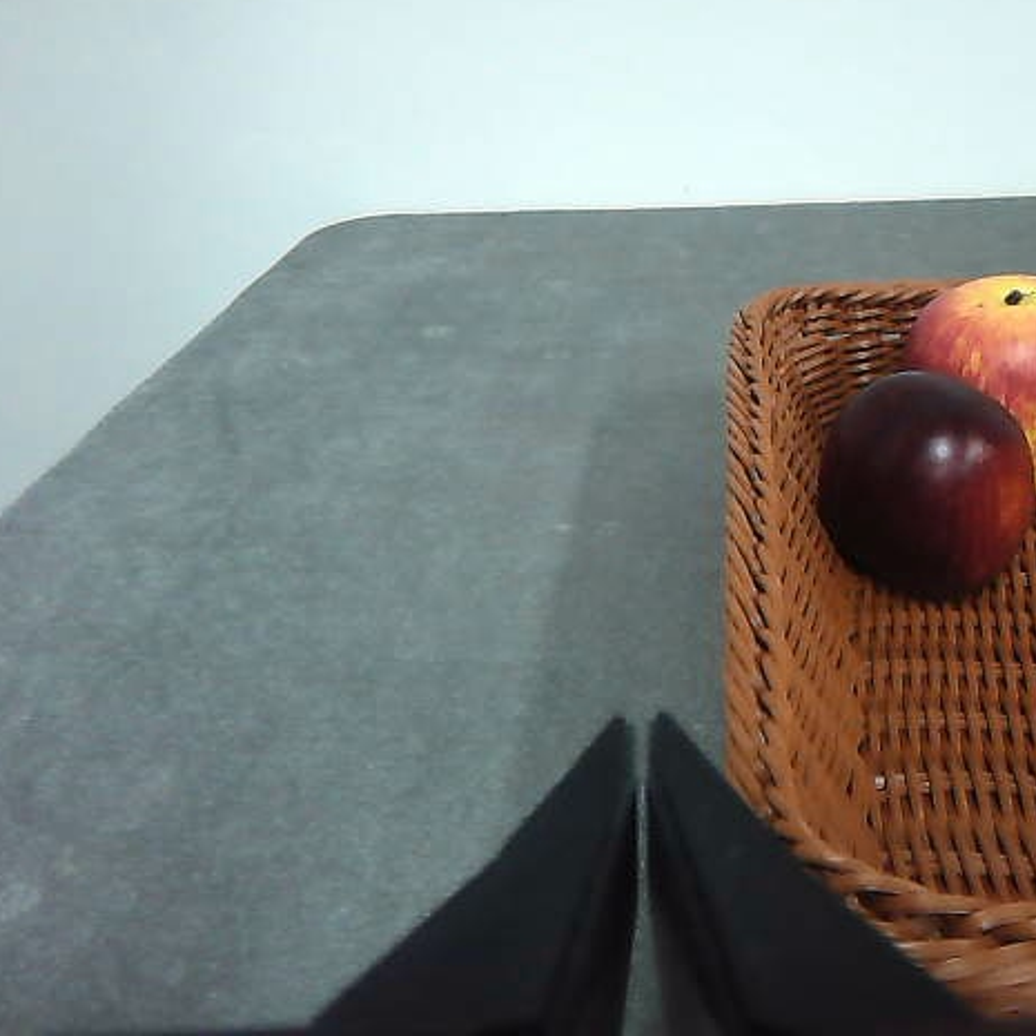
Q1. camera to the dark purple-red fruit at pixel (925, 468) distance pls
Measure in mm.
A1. 286 millimetres

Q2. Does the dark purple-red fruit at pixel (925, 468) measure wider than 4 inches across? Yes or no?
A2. no

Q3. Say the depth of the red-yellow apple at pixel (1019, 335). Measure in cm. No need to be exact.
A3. 32 centimetres

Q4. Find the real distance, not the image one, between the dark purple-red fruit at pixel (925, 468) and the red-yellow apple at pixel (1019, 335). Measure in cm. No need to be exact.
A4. 7 centimetres

